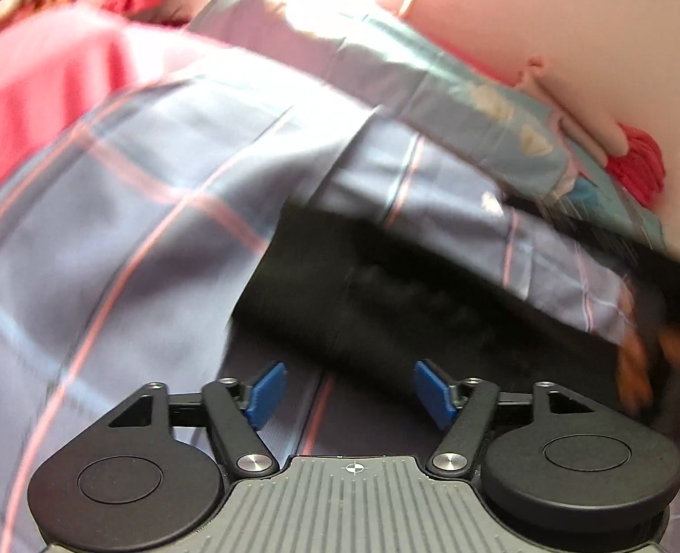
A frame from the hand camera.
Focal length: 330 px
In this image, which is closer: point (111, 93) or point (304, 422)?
Point (304, 422)
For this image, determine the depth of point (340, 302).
24cm
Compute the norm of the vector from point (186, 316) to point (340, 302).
11cm
